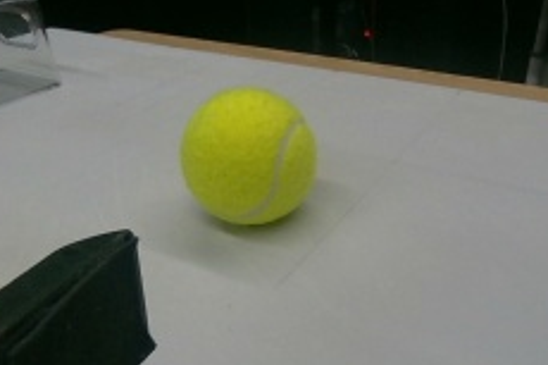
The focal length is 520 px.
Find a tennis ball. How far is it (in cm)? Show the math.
Pixel: (248, 146)
Opposite edges: (248, 87), (248, 223)
Apparent span = 223 - 87 = 136 px
True span: about 6.2 cm
Distance from the camera = focal length * true span / apparent span = 520 * 6.2 / 136 = 23.7 cm
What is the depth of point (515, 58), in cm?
153.8
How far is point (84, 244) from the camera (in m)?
0.082
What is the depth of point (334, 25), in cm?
173.4
